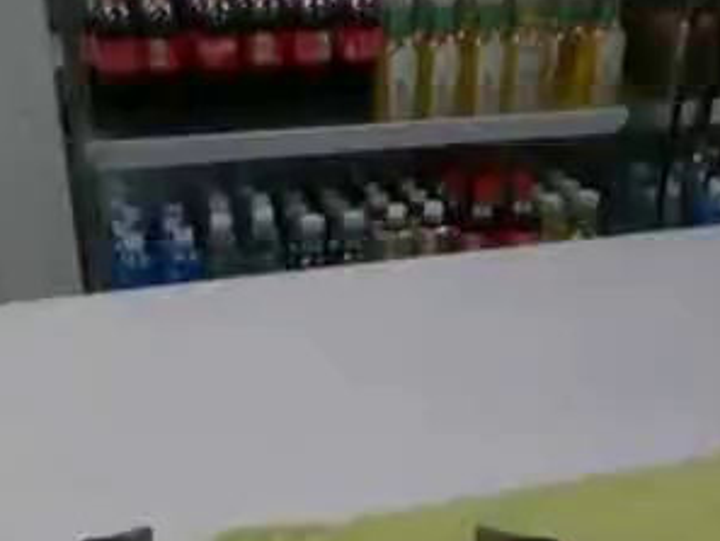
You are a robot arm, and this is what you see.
Relative to the camera, the spot at pixel (507, 391) sits at a depth of 40.5 cm.
The spot at pixel (345, 197) is at a depth of 144.6 cm.
The distance from the camera to the spot at pixel (653, 505) is 32.5 cm.
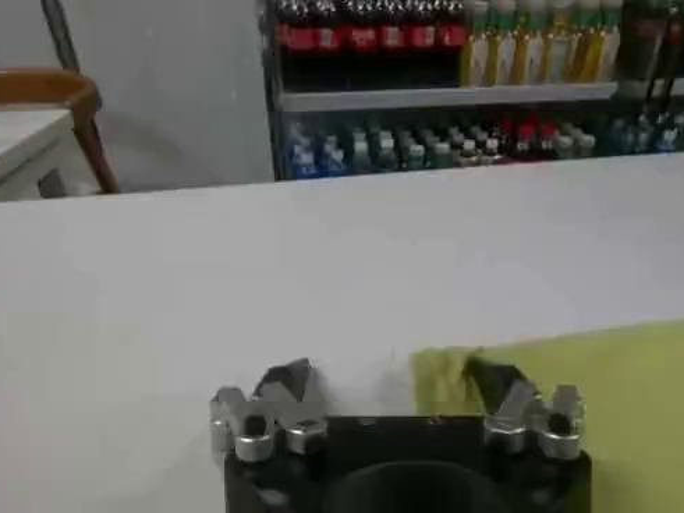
Relative to the camera, the spot at pixel (144, 91) sits at a depth of 157.7 cm.
The spot at pixel (78, 127) is at a depth of 109.8 cm.
The distance from the camera to the spot at pixel (95, 421) is 20.7 cm.
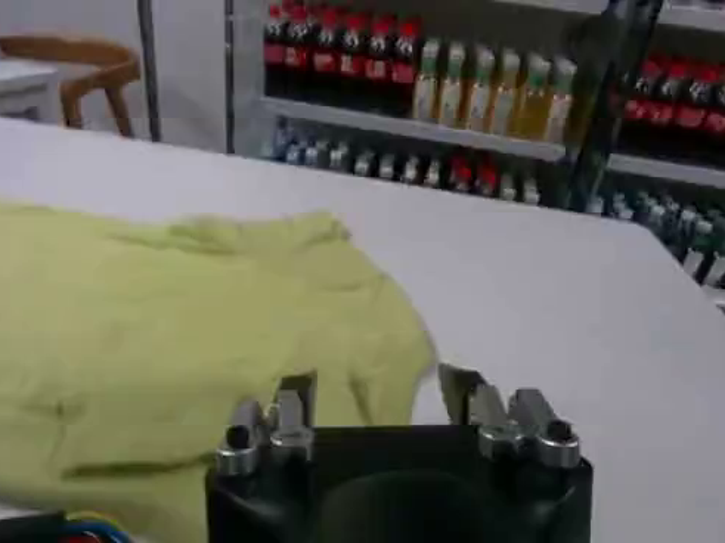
Relative to the camera, the spot at pixel (287, 239) sits at a depth of 50.4 cm.
The spot at pixel (443, 179) is at a depth of 146.5 cm.
The distance from the camera to the spot at pixel (603, 45) is 116.9 cm.
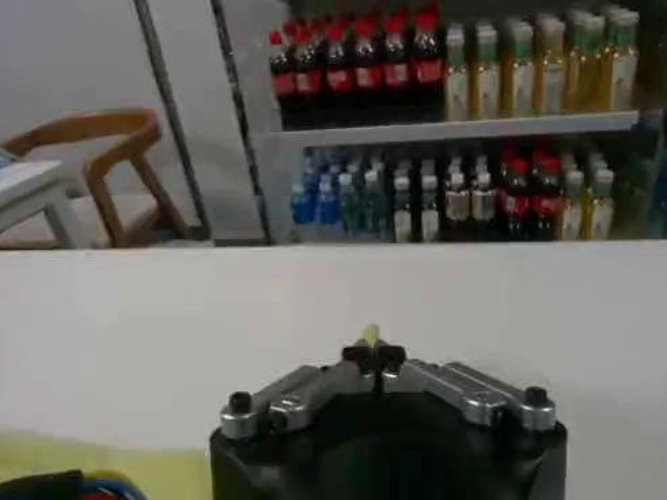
Relative to the camera, the spot at pixel (266, 165) sits at a depth of 114.7 cm.
The spot at pixel (317, 218) is at a depth of 128.1 cm.
The distance from the camera to the spot at pixel (353, 108) is 115.8 cm.
